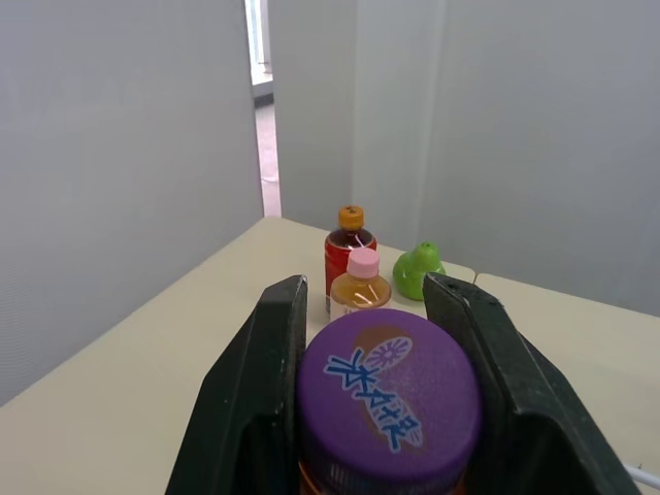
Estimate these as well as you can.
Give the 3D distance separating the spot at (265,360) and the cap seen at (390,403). 2.1 centimetres
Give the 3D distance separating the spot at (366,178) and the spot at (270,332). 81.5 centimetres
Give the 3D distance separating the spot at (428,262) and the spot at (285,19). 55.4 centimetres
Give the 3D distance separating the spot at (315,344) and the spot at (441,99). 91.4 centimetres
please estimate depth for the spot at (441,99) 88.3 centimetres
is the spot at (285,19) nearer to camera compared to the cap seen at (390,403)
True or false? false
